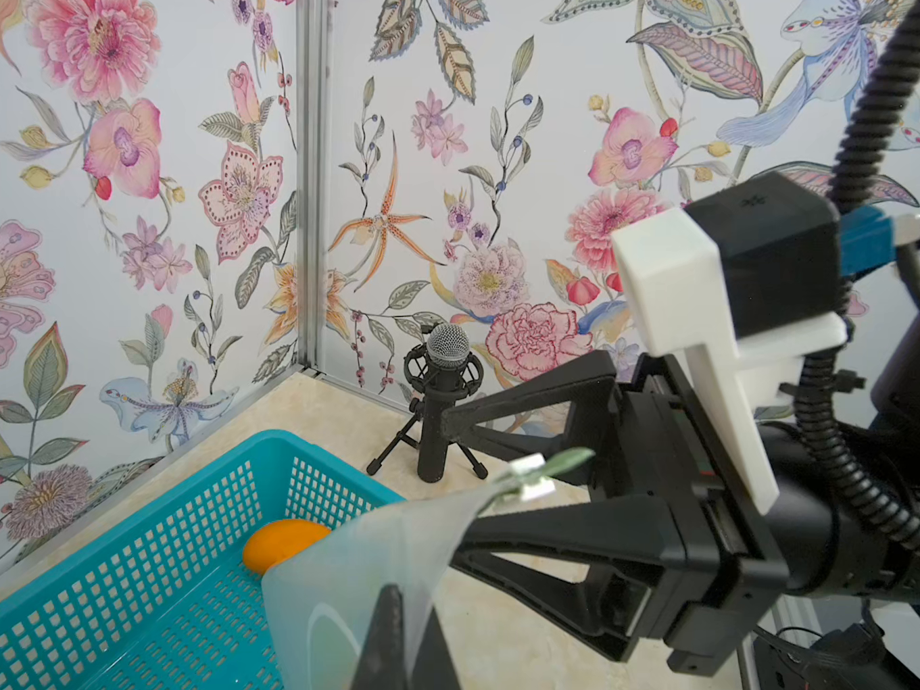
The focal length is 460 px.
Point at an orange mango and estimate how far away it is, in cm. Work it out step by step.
Position in the image: (284, 542)
Endpoints: (244, 563), (310, 522)
Apparent size = √((310 − 244)² + (563 − 522)²) = 78 px
Physical size ≈ 7.9 cm
Depth = focal length × physical size ÷ apparent size = 460 × 7.9 ÷ 78 = 46.6 cm
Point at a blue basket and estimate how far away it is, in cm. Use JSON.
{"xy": [79, 590], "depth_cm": 38.2}
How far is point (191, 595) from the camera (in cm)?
47.0
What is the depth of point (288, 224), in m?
0.770
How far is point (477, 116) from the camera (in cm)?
63.0
